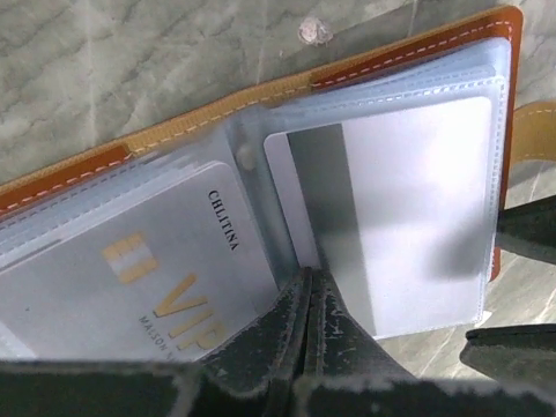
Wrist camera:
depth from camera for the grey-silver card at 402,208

Its depth is about 5.2in.

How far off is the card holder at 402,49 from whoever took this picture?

That's 4.7in.

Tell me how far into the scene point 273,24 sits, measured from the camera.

Somewhere near 4.4in.

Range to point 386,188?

The depth is 5.0in.

